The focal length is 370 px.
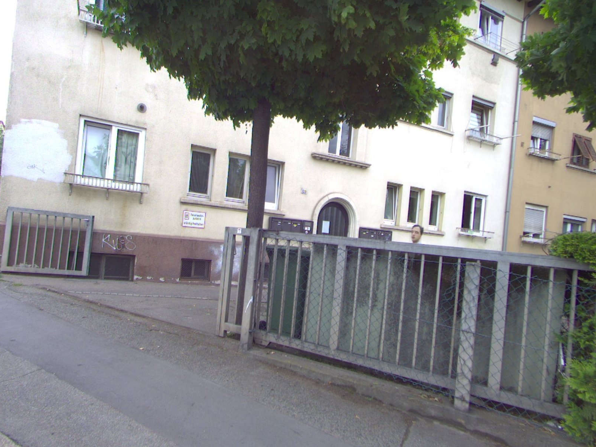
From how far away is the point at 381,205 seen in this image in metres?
10.3

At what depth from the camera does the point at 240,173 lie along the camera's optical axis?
892cm

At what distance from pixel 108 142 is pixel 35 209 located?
5.92ft

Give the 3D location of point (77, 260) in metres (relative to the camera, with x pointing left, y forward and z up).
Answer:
(4.26, 6.86, -0.68)

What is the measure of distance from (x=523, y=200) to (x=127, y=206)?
12.7m

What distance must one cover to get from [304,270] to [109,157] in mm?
5463

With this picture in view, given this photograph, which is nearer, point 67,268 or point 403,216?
point 67,268

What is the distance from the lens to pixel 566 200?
14181mm

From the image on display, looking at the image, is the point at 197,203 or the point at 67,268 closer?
the point at 67,268

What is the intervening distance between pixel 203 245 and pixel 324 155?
145 inches

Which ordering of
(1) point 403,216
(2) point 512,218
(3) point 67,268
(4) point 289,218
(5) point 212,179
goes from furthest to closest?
(2) point 512,218, (1) point 403,216, (4) point 289,218, (5) point 212,179, (3) point 67,268

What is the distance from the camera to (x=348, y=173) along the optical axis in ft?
32.1

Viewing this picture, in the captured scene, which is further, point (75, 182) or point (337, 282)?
point (75, 182)

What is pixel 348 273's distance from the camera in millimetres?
3559

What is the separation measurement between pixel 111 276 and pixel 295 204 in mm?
4391

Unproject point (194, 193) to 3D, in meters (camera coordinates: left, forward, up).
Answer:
(2.31, 8.06, 0.64)

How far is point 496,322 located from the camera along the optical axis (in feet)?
9.81

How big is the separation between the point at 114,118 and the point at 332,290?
593cm

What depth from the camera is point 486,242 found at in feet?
40.6

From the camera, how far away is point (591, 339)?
264 centimetres

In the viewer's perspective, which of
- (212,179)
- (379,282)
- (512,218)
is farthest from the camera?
(512,218)

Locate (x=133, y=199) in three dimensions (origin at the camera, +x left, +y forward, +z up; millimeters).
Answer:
(3345, 7318, 470)

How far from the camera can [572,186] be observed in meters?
14.3
